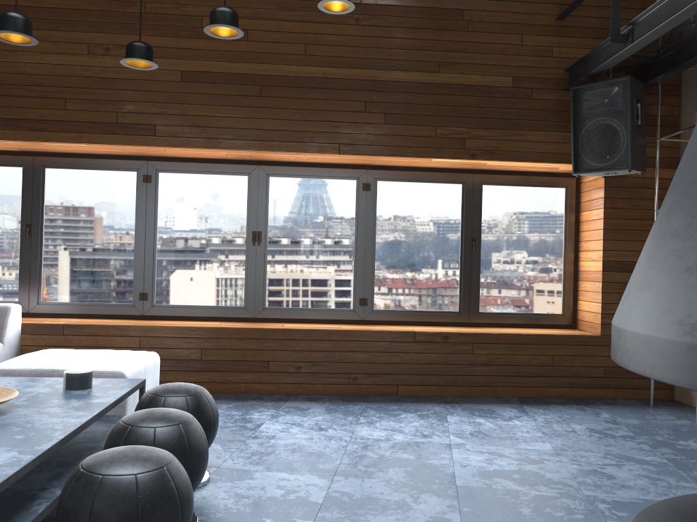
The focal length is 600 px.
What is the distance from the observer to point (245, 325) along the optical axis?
498 centimetres

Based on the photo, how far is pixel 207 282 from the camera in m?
5.30

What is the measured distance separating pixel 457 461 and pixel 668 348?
2362 millimetres

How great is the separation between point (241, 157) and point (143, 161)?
0.88 m

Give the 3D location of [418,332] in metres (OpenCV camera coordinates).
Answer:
(0.57, 0.60, 4.95)

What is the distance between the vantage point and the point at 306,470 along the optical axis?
10.1 ft

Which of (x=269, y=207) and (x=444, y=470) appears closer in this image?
(x=444, y=470)

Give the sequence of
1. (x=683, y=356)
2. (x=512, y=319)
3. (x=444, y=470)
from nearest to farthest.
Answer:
(x=683, y=356)
(x=444, y=470)
(x=512, y=319)

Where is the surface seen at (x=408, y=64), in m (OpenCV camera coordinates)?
(0.49, -1.60, 4.95)

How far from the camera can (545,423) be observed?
13.7ft

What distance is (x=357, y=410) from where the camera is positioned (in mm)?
4380

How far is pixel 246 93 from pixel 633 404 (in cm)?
401

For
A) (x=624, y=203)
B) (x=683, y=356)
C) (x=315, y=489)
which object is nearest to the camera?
(x=683, y=356)

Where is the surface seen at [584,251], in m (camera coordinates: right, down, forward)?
(2.11, -0.07, 5.39)

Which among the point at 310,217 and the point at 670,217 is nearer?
the point at 670,217

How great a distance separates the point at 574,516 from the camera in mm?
2604

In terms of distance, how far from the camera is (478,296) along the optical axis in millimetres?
5459

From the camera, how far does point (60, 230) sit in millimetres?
5212

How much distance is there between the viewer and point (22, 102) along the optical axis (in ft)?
15.6

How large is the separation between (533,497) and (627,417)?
1.98m

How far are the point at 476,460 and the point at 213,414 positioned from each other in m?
1.47

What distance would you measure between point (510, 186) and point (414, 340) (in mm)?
1713

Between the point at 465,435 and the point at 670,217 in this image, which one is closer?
the point at 670,217
